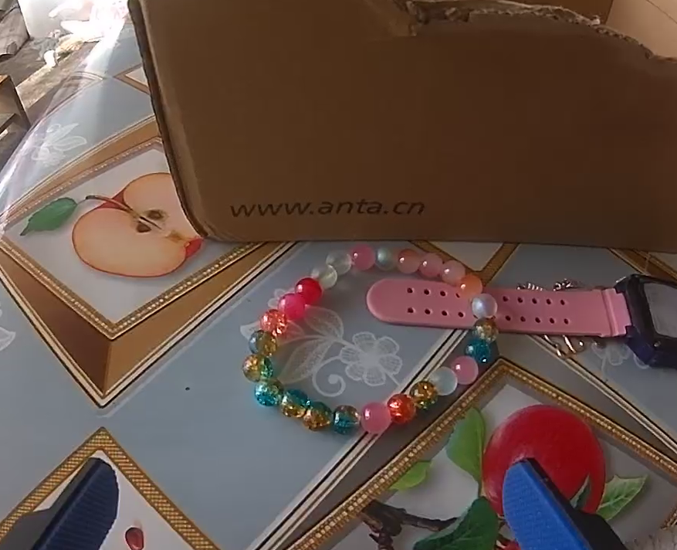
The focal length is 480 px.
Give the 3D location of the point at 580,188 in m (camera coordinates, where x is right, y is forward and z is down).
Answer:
(0.094, 0.166, -0.036)

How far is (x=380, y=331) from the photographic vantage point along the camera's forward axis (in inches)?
6.50

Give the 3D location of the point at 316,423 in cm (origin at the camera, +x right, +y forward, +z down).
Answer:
(-0.7, 13.9, 4.5)

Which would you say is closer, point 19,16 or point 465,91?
point 465,91

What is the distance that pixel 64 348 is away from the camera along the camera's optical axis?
15.3 centimetres

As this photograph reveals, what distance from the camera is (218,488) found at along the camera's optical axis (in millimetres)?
129

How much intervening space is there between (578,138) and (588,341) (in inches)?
3.04

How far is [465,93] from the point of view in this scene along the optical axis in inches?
5.22

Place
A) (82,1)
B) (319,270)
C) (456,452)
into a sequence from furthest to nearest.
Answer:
(82,1) > (319,270) > (456,452)

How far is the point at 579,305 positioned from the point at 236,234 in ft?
0.451

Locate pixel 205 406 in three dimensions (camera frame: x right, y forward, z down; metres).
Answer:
(-0.043, 0.144, 0.042)

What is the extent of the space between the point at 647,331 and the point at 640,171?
6.2 cm

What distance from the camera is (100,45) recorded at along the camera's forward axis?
1.006ft

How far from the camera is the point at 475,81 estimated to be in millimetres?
129

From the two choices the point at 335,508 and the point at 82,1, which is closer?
the point at 335,508

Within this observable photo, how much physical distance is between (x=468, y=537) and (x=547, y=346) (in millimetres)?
77

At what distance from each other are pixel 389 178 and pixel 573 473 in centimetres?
11.8

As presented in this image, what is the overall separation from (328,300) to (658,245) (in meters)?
0.163

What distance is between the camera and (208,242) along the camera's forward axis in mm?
187

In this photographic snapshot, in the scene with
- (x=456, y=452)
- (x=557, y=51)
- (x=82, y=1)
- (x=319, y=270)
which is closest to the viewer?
(x=557, y=51)

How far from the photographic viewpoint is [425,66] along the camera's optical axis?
0.125 metres

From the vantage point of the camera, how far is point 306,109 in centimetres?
13.7

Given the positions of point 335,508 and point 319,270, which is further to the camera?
point 319,270
